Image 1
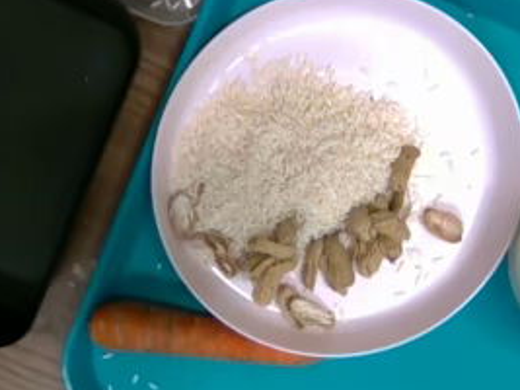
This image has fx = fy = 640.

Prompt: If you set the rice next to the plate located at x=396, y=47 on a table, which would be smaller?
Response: The rice.

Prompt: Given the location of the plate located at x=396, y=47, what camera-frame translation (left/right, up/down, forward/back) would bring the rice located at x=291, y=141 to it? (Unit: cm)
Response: 5.0 centimetres to the right, 4.5 centimetres up and 1.4 centimetres back.

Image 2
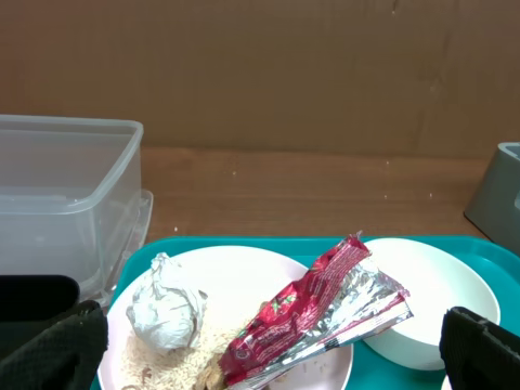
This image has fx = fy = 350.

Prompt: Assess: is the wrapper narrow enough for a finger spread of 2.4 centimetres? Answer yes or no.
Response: No.

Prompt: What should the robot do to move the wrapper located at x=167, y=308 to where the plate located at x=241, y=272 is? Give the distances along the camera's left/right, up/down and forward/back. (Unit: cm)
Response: 4.1 centimetres to the right, 0.4 centimetres up and 9.6 centimetres forward.

